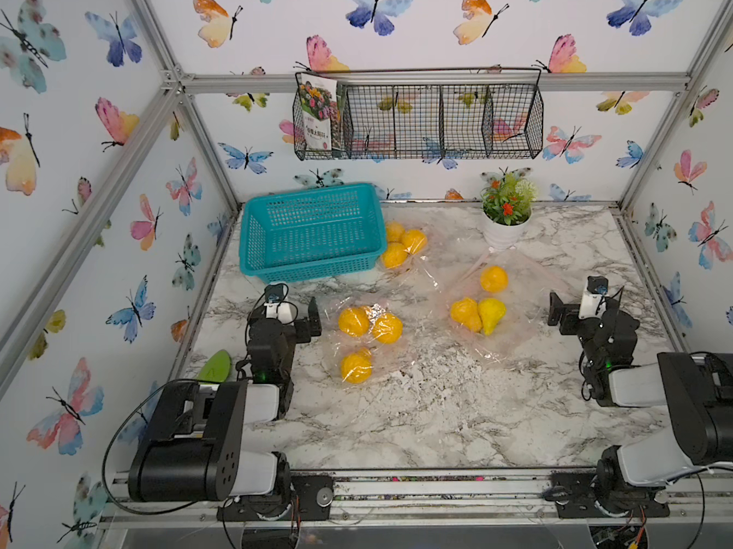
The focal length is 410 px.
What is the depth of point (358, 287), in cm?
105.0
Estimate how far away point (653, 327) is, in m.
0.978
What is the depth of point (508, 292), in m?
1.052
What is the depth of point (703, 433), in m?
0.448
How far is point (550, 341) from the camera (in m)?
0.953
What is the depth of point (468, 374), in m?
0.907
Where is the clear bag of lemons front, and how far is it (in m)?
(365, 336), 0.904 m
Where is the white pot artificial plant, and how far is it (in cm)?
(507, 207), 101.4 cm
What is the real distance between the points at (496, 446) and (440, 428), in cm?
11.5
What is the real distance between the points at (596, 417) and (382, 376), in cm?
45.3
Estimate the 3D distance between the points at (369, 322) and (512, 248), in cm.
45.7
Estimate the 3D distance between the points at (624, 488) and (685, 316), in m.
0.544
